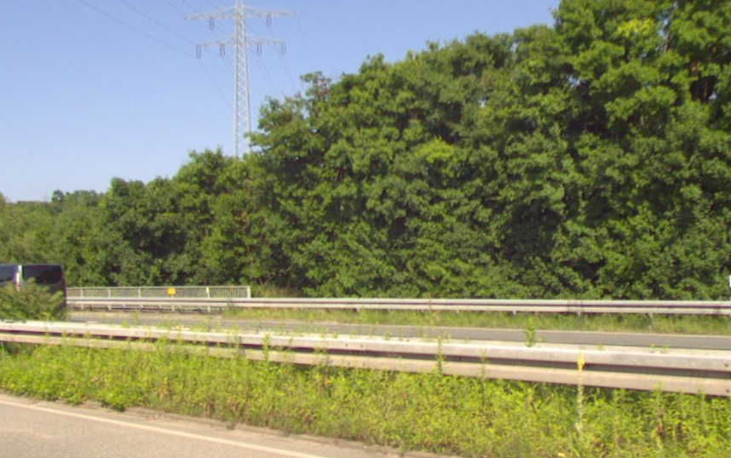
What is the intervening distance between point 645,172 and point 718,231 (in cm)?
248

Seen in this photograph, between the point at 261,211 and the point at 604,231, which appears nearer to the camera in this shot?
the point at 604,231

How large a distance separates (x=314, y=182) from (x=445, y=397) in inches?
1060

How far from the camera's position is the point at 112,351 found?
11.2 meters

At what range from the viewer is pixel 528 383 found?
779 centimetres

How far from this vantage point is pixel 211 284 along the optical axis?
43260 millimetres

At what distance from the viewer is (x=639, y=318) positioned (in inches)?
980

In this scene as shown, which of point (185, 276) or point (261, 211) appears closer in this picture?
point (261, 211)

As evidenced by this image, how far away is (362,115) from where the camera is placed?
30468 mm

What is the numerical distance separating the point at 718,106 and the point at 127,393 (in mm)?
19029

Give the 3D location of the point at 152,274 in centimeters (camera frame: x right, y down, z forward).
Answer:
(-1023, 213, 4095)

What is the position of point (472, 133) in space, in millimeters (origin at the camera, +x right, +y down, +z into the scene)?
(3539, -3064, 28533)

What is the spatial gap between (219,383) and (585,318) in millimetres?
15075

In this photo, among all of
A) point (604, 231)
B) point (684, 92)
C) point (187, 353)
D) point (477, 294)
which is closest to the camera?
point (187, 353)

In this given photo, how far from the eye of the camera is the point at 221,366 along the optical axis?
10.1 meters

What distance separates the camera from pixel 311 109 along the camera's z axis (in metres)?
33.6

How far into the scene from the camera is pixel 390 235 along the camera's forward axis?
1218 inches

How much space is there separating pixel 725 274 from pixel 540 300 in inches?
242

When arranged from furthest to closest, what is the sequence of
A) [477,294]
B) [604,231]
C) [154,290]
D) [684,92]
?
[154,290] → [477,294] → [604,231] → [684,92]

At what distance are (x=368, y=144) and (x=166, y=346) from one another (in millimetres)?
20444

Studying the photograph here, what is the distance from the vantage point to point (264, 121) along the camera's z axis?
35.7 m

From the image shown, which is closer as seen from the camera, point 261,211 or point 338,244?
point 338,244

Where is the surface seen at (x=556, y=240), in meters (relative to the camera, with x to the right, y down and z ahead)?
(5.75, 0.34, 25.76)
